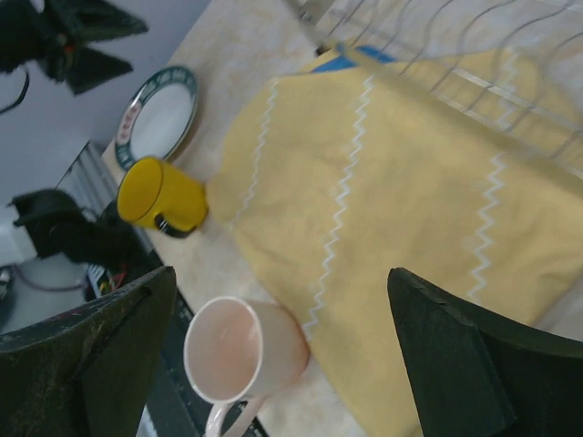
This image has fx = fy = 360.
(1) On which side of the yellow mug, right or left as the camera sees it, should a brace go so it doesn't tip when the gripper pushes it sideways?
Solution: left
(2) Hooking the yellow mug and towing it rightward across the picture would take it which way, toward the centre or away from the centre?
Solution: toward the centre
